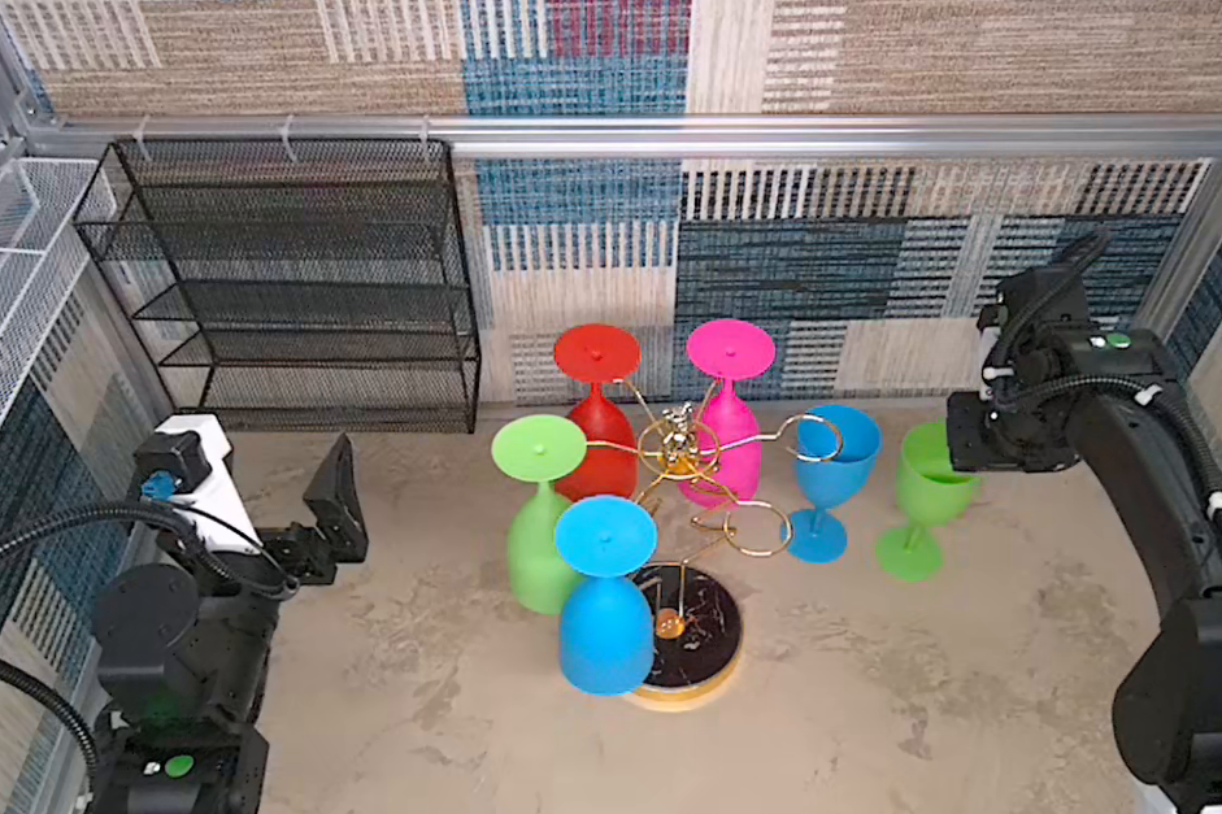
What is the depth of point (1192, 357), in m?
1.107
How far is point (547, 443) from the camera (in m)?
0.788
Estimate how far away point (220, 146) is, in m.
0.935
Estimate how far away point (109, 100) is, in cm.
93.6
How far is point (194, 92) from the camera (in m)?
0.933
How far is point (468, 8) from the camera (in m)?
0.877
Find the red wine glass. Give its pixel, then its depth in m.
(598, 355), 0.849 m
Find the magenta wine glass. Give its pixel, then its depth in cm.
(727, 351), 85.1 cm
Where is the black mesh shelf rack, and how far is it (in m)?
(299, 286), 1.118 m
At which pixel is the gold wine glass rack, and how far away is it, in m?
(695, 613), 1.030 m
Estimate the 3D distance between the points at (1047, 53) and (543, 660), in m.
0.729
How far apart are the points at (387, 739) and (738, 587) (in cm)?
40.0
